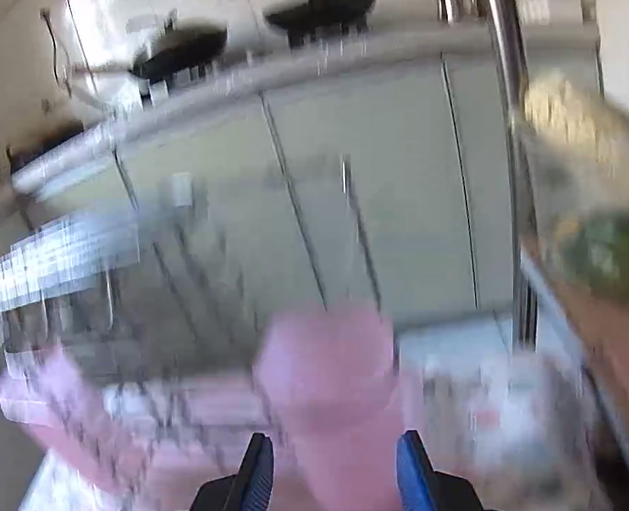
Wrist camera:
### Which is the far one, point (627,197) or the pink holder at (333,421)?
point (627,197)

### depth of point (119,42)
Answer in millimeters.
1338 millimeters

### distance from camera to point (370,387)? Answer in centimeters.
15.9 centimeters

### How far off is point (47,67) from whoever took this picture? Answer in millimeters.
1367 millimeters

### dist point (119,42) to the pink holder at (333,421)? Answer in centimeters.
164.3 centimeters

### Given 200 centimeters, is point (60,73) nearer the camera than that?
yes

